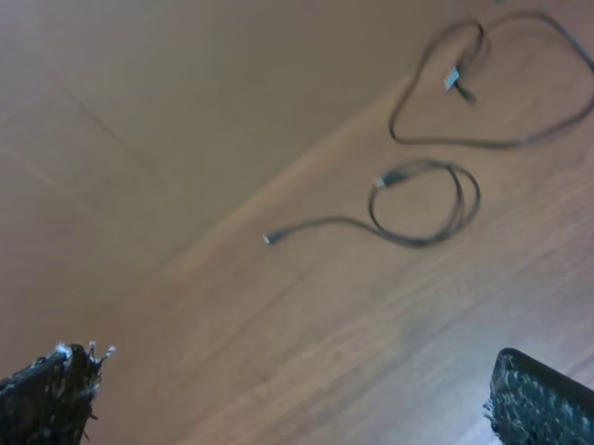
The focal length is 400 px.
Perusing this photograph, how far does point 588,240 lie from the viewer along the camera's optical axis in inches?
15.48

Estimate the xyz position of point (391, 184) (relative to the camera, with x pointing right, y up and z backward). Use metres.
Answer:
(0.140, 0.056, -0.593)

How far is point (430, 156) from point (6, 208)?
0.697 metres

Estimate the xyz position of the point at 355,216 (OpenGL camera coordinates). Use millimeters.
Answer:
(87, 8, -594)

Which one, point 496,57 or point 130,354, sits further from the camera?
point 130,354

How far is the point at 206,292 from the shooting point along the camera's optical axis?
0.691 m

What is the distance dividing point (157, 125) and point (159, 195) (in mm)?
136

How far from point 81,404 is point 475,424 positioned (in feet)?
1.202

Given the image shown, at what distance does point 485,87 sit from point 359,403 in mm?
487

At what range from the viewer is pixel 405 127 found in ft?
2.133

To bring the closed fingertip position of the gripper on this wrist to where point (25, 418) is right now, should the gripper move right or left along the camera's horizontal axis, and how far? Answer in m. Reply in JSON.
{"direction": "left", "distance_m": 0.048}

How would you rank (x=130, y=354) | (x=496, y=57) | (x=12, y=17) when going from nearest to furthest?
1. (x=12, y=17)
2. (x=496, y=57)
3. (x=130, y=354)

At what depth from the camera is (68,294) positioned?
805 millimetres

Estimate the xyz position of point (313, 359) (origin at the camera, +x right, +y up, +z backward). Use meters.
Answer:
(0.021, -0.167, -0.491)

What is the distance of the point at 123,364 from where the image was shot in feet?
2.301

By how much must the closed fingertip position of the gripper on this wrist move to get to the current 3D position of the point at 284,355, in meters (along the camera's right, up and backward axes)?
(-0.017, -0.137, -0.424)

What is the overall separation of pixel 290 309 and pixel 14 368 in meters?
0.709

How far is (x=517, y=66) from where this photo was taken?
1.934 ft

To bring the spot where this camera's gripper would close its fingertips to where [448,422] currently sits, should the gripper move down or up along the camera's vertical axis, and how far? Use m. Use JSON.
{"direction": "down", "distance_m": 0.151}

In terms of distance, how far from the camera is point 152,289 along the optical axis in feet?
2.594

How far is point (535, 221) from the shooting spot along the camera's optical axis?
436 millimetres

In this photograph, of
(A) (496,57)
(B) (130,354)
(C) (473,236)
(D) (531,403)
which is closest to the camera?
(D) (531,403)

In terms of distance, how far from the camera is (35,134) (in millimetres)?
626

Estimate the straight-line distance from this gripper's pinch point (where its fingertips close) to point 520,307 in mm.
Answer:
374

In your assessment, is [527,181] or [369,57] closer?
[527,181]

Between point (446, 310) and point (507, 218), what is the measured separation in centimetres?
13.0

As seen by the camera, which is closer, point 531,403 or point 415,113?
point 531,403
